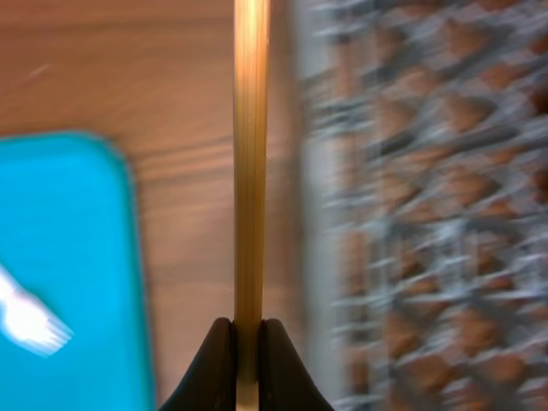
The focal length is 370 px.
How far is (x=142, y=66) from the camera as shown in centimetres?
28.4

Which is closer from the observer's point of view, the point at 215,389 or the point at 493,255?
the point at 215,389

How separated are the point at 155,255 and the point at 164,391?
0.107 m

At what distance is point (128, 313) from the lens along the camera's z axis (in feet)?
0.908

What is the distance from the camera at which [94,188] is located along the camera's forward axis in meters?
0.280

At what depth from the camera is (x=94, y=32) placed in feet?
0.929

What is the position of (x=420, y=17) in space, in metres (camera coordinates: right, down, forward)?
(0.107, -0.138, 0.278)

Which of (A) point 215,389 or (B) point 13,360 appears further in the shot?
(B) point 13,360

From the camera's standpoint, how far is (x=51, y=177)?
0.917 feet

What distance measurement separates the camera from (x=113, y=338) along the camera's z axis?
0.280 metres

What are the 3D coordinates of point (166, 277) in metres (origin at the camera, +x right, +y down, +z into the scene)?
(-0.085, 0.057, 0.284)

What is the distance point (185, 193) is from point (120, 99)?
91 mm

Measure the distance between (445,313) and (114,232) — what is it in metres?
0.252

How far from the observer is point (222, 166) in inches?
11.20

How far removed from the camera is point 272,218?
0.284 m

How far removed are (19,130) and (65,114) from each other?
4.0cm

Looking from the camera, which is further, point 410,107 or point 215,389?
point 410,107
